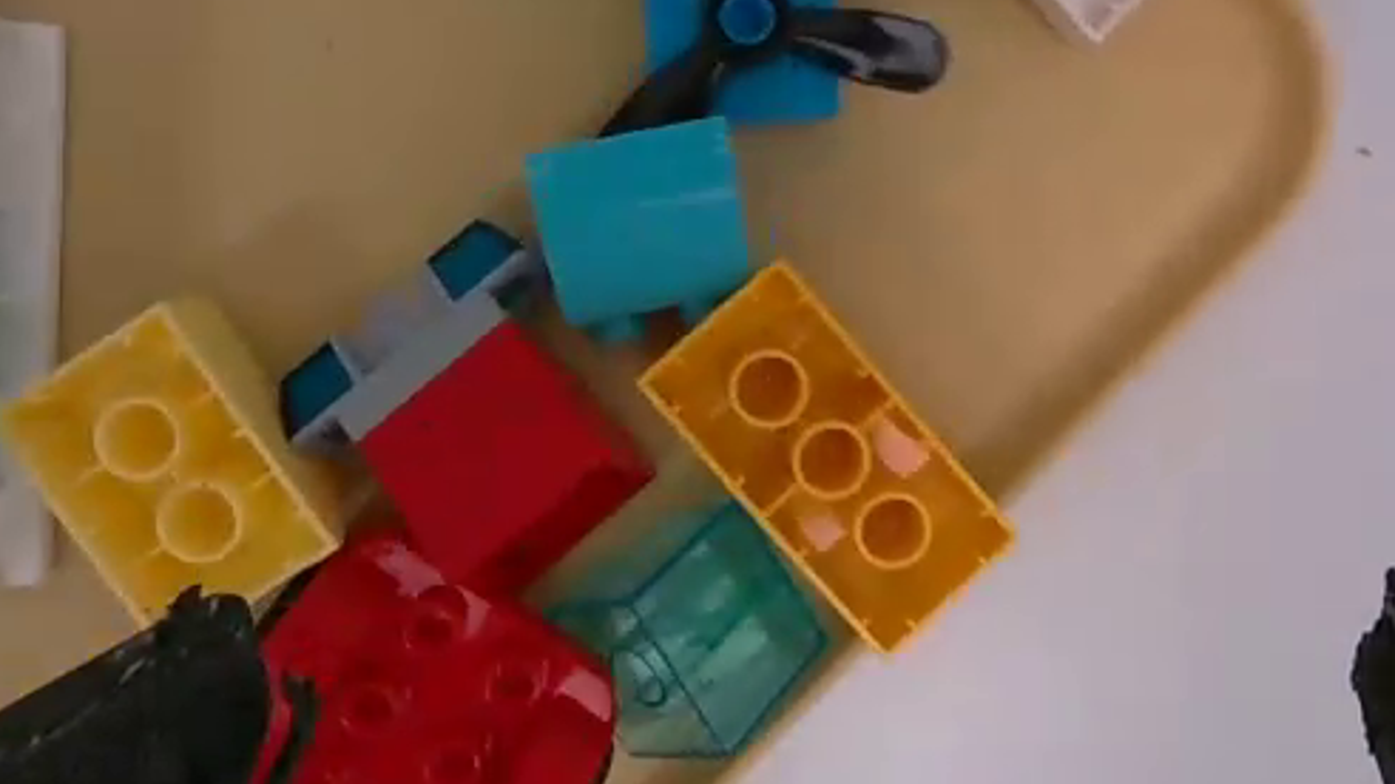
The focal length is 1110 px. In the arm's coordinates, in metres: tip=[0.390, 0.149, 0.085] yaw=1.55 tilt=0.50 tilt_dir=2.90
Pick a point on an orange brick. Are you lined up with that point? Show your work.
Orange brick: at (831, 453)
Where the gripper would land: (735, 481)
Offset right in the image ≈ 0.016 m
Offset up in the image ≈ 0.004 m
Image right, in the arm's axes = (cos(yaw), sin(yaw)) = (cos(1.55), sin(1.55)) = (0.021, 1.000)
Image up, in the arm's axes = (-sin(yaw), cos(yaw)) = (-1.000, 0.021)
Move = offset right × image right + offset up × image up = 0.016 × (0.021, 1.000) + 0.004 × (-1.000, 0.021) = (-0.004, 0.016) m
Target = tip + move = (0.390, 0.149) + (-0.004, 0.016) = (0.386, 0.165) m
Distance to move = √((-0.004)² + 0.016²) = 0.016 m
Lined up (within 0.02 m)? 0.016 < 0.02, so yes
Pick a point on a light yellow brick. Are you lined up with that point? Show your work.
Light yellow brick: at (166, 467)
Where the gripper would land: (735, 481)
Offset right in the image ≈ -0.090 m
Offset up in the image ≈ 0.005 m
Image right, in the arm's axes = (cos(yaw), sin(yaw)) = (cos(1.55), sin(1.55)) = (0.021, 1.000)
Image up, in the arm's axes = (-sin(yaw), cos(yaw)) = (-1.000, 0.021)
Move = offset right × image right + offset up × image up = -0.090 × (0.021, 1.000) + 0.005 × (-1.000, 0.021) = (-0.007, -0.090) m
Target = tip + move = (0.390, 0.149) + (-0.007, -0.090) = (0.383, 0.059) m
Distance to move = √((-0.007)² + (-0.090)²) = 0.090 m
Lined up (within 0.02 m)? 0.090 ≥ 0.02, so no
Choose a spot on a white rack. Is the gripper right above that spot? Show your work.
White rack: at (21, 291)
Where the gripper would land: (735, 481)
Offset right in the image ≈ -0.121 m
Offset up in the image ≈ 0.032 m
Image right, in the arm's axes = (cos(yaw), sin(yaw)) = (cos(1.55), sin(1.55)) = (0.021, 1.000)
Image up, in the arm's axes = (-sin(yaw), cos(yaw)) = (-1.000, 0.021)
Move = offset right × image right + offset up × image up = -0.121 × (0.021, 1.000) + 0.032 × (-1.000, 0.021) = (-0.035, -0.120) m
Target = tip + move = (0.390, 0.149) + (-0.035, -0.120) = (0.355, 0.029) m
Distance to move = √((-0.035)² + (-0.120)²) = 0.125 m
Lined up (within 0.02 m)? 0.125 ≥ 0.02, so no
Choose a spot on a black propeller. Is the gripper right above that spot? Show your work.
Black propeller: at (745, 15)
Where the gripper would land: (735, 481)
Offset right in the image ≈ 0.001 m
Offset up in the image ≈ 0.076 m
Image right, in the arm's axes = (cos(yaw), sin(yaw)) = (cos(1.55), sin(1.55)) = (0.021, 1.000)
Image up, in the arm's axes = (-sin(yaw), cos(yaw)) = (-1.000, 0.021)
Move = offset right × image right + offset up × image up = 0.001 × (0.021, 1.000) + 0.076 × (-1.000, 0.021) = (-0.076, 0.003) m
Target = tip + move = (0.390, 0.149) + (-0.076, 0.003) = (0.314, 0.152) m
Distance to move = √((-0.076)² + 0.003²) = 0.076 m
Lined up (within 0.02 m)? 0.076 ≥ 0.02, so no
